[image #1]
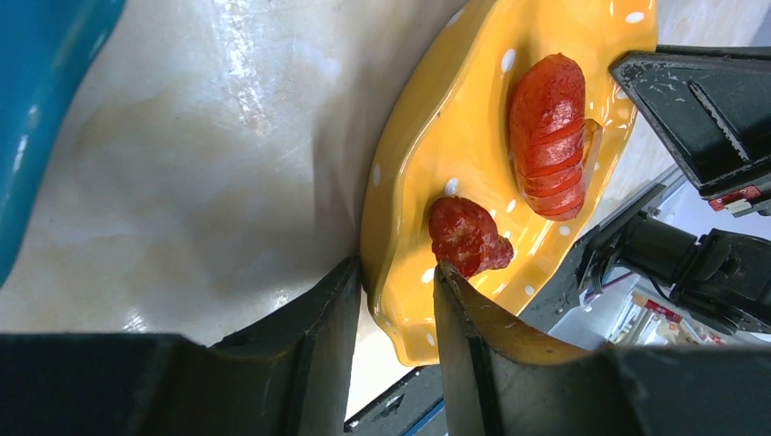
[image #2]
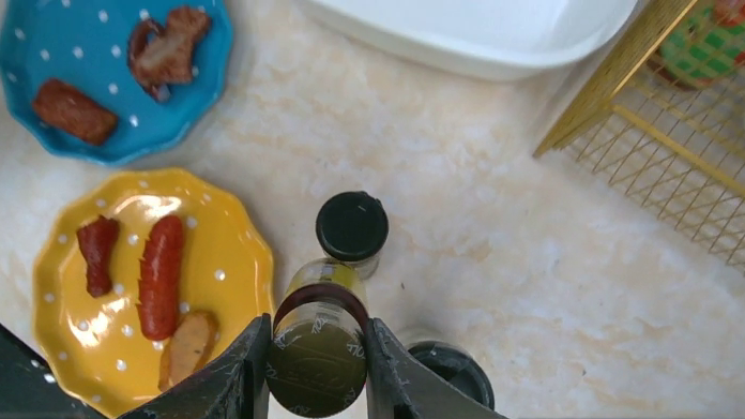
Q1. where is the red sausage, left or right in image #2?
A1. left

